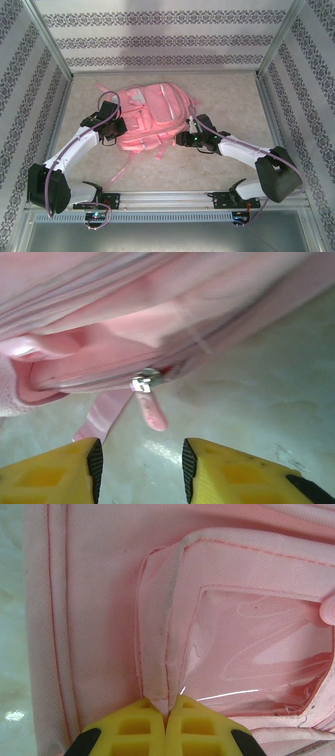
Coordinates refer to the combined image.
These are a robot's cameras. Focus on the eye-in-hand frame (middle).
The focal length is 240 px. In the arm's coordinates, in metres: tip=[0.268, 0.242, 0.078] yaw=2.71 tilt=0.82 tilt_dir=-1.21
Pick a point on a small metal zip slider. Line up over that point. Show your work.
Small metal zip slider: pixel (142, 383)
Spot straight below the gripper: (211, 423)
Gap right in the picture ≈ -0.015 m
Gap up in the picture ≈ 0.025 m
Picture right, in the arm's axes = (cos(yaw), sin(yaw)) = (cos(2.71), sin(2.71)) = (-0.908, 0.418)
Picture up, in the arm's axes = (-sin(yaw), cos(yaw)) = (-0.418, -0.908)
Move = gap right * picture right + gap up * picture up = -0.015 * (-0.908, 0.418) + 0.025 * (-0.418, -0.908) = (0.003, -0.029) m
New position = tip + move = (0.268, 0.242) + (0.003, -0.029) = (0.271, 0.213) m
Distance to move = sqrt(0.003^2 + (-0.029)^2) = 0.029 m
Lined up already (within 0.02 m)? 0.029 >= 0.02, so no
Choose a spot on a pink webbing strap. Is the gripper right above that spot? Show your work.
Pink webbing strap: pixel (104, 414)
Spot straight below the gripper: (211, 423)
Gap right in the picture ≈ -0.089 m
Gap up in the picture ≈ -0.001 m
Picture right, in the arm's axes = (cos(yaw), sin(yaw)) = (cos(2.71), sin(2.71)) = (-0.908, 0.418)
Picture up, in the arm's axes = (-sin(yaw), cos(yaw)) = (-0.418, -0.908)
Move = gap right * picture right + gap up * picture up = -0.089 * (-0.908, 0.418) + (-0.001) * (-0.418, -0.908) = (0.081, -0.036) m
New position = tip + move = (0.268, 0.242) + (0.081, -0.036) = (0.349, 0.206) m
Distance to move = sqrt(0.081^2 + (-0.036)^2) = 0.089 m
Lined up (within 0.02 m)? 0.089 >= 0.02, so no
